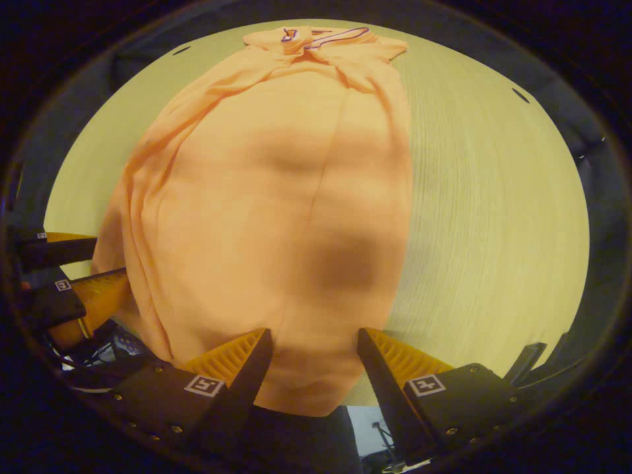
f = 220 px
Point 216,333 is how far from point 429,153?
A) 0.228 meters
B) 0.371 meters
A
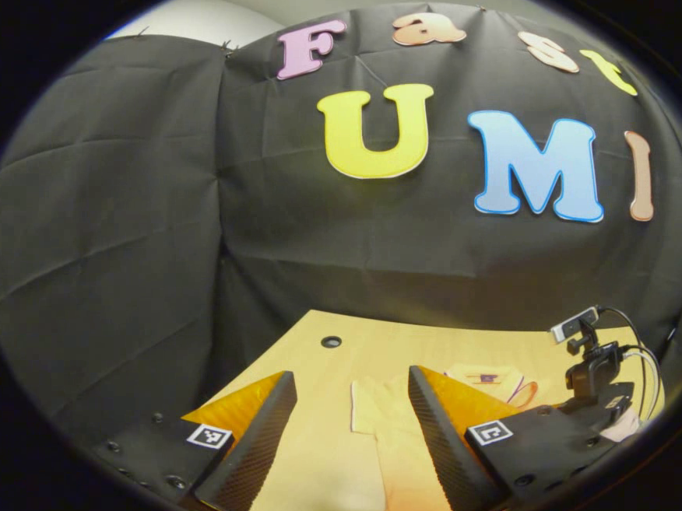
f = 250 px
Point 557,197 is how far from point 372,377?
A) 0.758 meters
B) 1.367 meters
A
